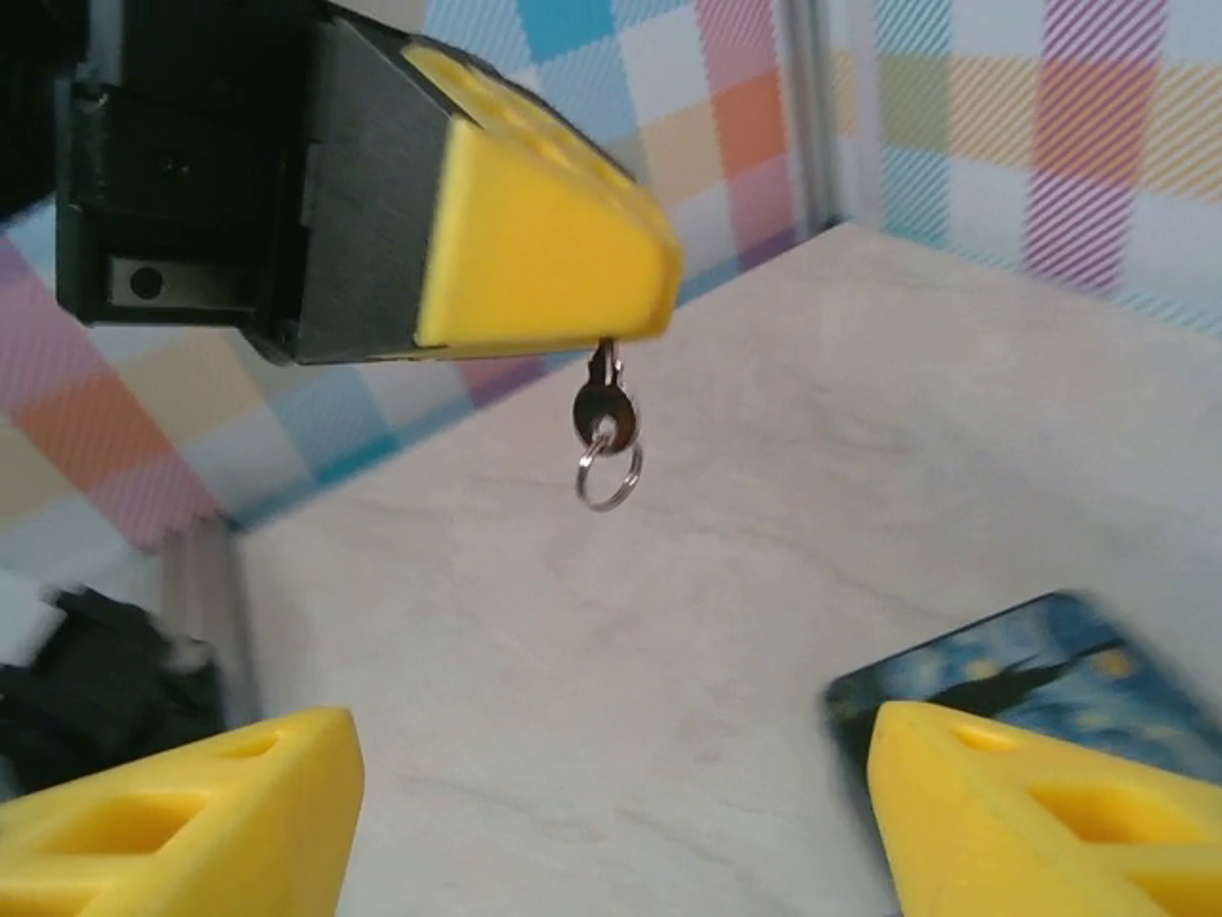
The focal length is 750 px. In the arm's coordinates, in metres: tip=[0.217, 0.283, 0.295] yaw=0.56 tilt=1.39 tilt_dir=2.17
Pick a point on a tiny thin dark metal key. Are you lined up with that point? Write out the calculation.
Tiny thin dark metal key: at (604, 407)
Going straight down, the gripper lands: below the image
Gap right in the image ~ 0.002 m
Gap up in the image ~ 0.058 m
Image right, in the arm's axes = (cos(yaw), sin(yaw)) = (cos(0.56), sin(0.56)) = (0.847, 0.531)
Image up, in the arm's axes = (-sin(yaw), cos(yaw)) = (-0.531, 0.847)
Move = gap right * image right + gap up * image up = 0.002 * (0.847, 0.531) + 0.058 * (-0.531, 0.847) = (-0.029, 0.050) m
New position = tip + move = (0.217, 0.283) + (-0.029, 0.050) = (0.188, 0.333) m
Length of the move = sqrt((-0.029)**2 + 0.050**2) = 0.058 m
Lined up (within 0.02 m)? 0.058 >= 0.02, so no
